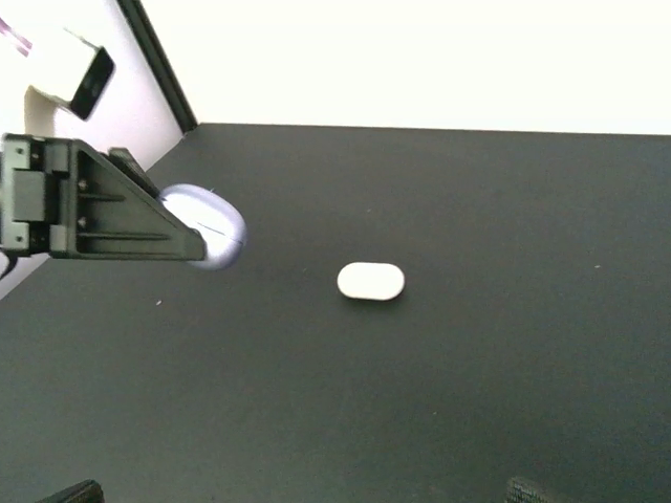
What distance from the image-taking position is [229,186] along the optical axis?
0.694 metres

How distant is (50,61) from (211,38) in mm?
595

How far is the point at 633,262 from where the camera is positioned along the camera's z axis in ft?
1.409

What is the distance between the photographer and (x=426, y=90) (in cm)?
66.0

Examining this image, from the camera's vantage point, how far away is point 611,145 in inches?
21.83

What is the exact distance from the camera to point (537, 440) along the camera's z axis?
33.6cm

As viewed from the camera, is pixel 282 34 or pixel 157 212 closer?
pixel 157 212

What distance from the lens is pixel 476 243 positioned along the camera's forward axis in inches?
19.18

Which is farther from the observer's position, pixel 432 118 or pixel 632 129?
pixel 432 118

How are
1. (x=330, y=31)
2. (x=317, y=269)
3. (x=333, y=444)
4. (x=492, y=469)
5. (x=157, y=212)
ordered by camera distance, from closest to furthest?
(x=157, y=212)
(x=492, y=469)
(x=333, y=444)
(x=317, y=269)
(x=330, y=31)

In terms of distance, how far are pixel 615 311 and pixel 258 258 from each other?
0.363 m

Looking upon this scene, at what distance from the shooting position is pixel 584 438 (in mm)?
331

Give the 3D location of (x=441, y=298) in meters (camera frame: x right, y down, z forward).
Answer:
(0.100, 0.045, 0.447)

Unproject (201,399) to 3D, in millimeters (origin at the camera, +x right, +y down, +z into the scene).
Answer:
(-127, 141, 420)

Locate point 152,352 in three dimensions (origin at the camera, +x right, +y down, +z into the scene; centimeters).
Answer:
(-19.9, 11.0, 47.6)

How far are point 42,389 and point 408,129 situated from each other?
589 mm

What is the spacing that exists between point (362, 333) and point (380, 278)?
0.190 feet

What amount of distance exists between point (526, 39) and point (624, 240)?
268mm

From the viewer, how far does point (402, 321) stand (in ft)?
1.429

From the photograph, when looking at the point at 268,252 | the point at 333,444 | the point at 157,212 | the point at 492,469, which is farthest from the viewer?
the point at 268,252

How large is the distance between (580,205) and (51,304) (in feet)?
2.148

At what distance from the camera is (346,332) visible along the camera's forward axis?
1.444 ft

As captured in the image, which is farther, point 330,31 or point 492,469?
point 330,31
